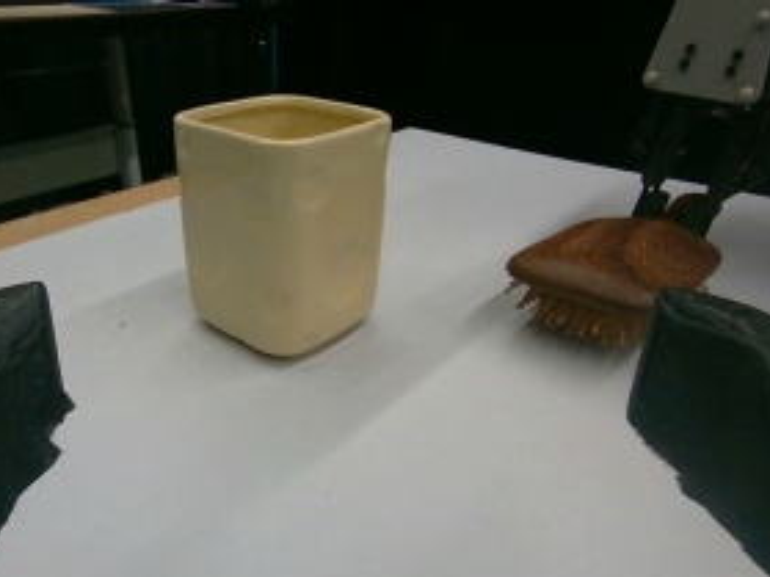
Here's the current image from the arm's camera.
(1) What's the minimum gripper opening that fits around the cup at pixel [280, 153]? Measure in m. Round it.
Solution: I'd say 0.10 m.
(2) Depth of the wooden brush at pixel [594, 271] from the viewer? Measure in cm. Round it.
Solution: It's about 31 cm away.
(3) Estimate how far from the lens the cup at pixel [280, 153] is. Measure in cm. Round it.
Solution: About 24 cm.
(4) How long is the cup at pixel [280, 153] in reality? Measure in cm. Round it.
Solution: I make the cup at pixel [280, 153] about 14 cm.
